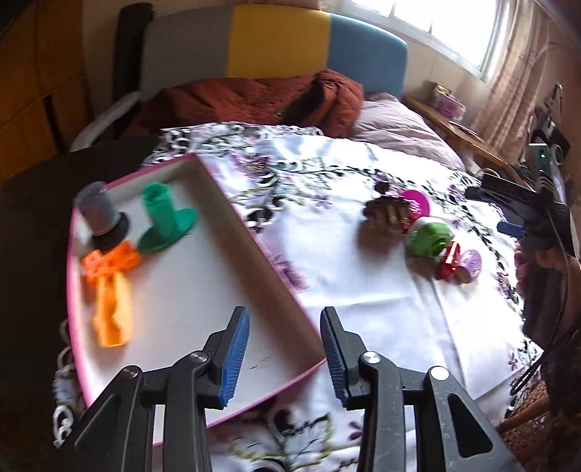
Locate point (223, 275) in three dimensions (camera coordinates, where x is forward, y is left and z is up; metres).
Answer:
(0.209, 0.062, -0.037)

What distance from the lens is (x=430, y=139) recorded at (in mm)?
589

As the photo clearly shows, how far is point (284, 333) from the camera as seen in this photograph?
0.593ft

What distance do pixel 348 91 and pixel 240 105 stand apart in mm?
327

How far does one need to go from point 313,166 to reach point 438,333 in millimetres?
292

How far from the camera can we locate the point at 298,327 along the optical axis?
0.18m

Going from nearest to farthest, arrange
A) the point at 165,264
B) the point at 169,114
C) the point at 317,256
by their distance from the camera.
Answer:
the point at 165,264 < the point at 317,256 < the point at 169,114

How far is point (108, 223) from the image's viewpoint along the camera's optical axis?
0.647ft

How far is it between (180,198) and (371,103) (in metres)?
0.74

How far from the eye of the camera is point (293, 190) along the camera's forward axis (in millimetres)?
305

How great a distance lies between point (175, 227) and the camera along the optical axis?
8.59 inches

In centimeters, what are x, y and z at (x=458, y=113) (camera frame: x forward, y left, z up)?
(101.2, -102.4, 76.6)

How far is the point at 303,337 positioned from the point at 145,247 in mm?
180

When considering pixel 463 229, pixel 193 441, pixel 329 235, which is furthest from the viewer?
pixel 463 229

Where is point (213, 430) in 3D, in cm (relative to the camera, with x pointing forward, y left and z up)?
(12.1, 5.6, -14.2)

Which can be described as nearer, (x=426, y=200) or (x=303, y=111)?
(x=426, y=200)

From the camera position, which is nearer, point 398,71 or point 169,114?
point 169,114

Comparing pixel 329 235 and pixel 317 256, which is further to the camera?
pixel 329 235

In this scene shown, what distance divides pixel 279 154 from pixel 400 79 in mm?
871

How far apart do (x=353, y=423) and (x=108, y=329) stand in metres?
0.21

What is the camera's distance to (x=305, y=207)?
0.29m

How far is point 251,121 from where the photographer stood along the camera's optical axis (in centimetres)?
54.9

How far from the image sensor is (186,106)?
560 millimetres
